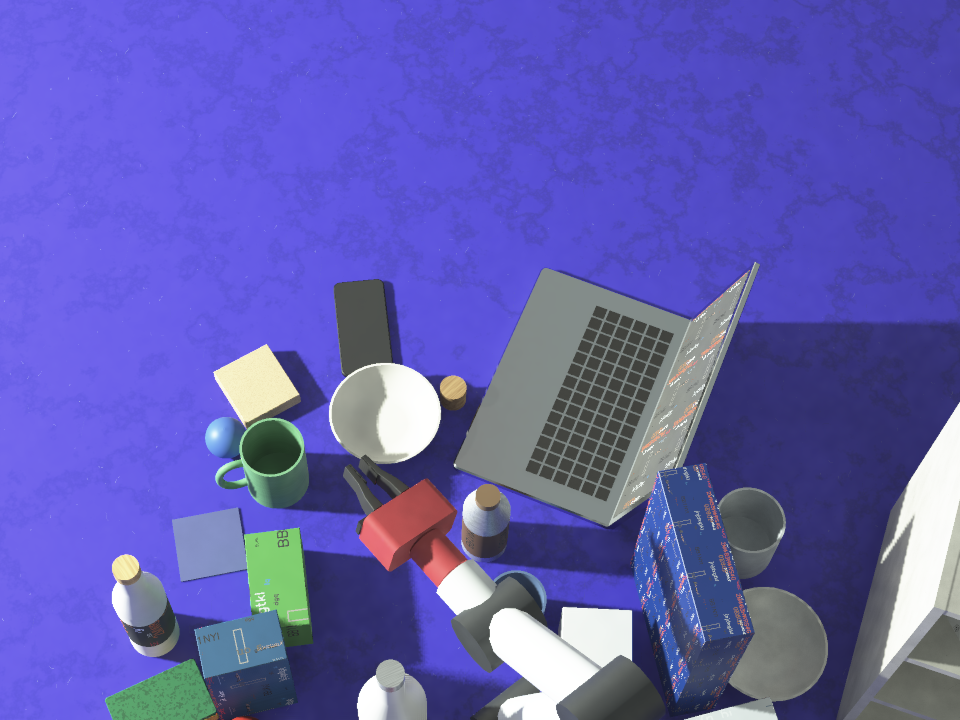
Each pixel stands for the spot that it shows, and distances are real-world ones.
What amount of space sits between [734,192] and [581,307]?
29.7 centimetres

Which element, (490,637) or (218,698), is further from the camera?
(218,698)

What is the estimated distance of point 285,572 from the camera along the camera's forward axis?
2.052m

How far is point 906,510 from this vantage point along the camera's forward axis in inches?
80.73

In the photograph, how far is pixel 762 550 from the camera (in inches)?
81.34

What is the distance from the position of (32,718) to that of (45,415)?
40.1 centimetres

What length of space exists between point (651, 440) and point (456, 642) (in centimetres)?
35.5

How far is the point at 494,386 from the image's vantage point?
224.6 centimetres

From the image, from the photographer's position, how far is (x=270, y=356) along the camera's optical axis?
2.245 meters

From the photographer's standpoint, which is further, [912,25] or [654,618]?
[912,25]

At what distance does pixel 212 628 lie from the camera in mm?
1913

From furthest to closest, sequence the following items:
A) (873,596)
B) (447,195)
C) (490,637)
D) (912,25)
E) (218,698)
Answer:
1. (912,25)
2. (447,195)
3. (873,596)
4. (218,698)
5. (490,637)

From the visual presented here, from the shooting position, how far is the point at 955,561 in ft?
5.481

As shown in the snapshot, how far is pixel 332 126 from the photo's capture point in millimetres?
2442

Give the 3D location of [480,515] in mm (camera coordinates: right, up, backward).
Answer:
(1, -186, -2041)

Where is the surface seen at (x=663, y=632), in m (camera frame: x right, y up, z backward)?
(0.216, -0.321, -2.012)

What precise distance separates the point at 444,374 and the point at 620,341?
24.0 centimetres
